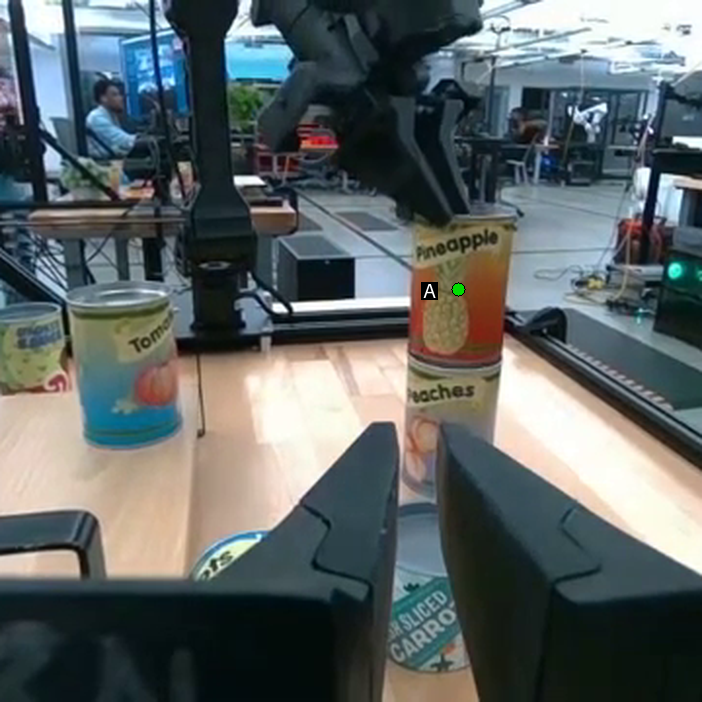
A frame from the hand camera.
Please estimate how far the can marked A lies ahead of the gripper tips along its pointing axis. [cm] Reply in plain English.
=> About 25.9 centimetres, forward only.
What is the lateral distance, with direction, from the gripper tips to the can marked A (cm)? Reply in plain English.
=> It comes to 4.5 centimetres to the right.
